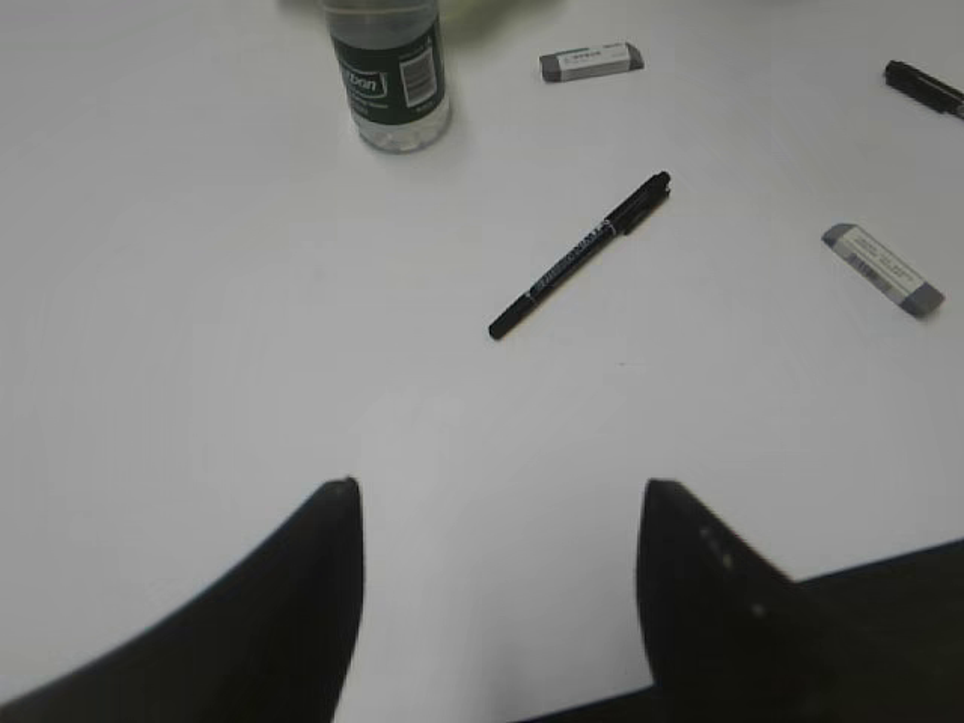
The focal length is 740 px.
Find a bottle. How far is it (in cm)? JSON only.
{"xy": [387, 77], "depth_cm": 38.6}
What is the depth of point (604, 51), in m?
0.46
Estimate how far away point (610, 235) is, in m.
0.40
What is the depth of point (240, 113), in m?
0.46
